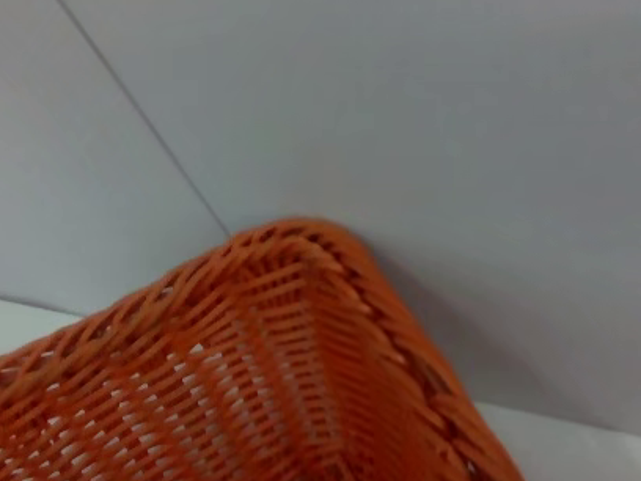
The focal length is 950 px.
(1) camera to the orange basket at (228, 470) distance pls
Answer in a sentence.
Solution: The photo places the orange basket at (228, 470) at a depth of 35.6 cm.
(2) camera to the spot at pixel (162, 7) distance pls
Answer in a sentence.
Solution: The photo places the spot at pixel (162, 7) at a depth of 26.1 cm.
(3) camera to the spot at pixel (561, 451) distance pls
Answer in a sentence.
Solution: The photo places the spot at pixel (561, 451) at a depth of 33.2 cm.
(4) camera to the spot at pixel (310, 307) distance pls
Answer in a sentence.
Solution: The photo places the spot at pixel (310, 307) at a depth of 31.8 cm.
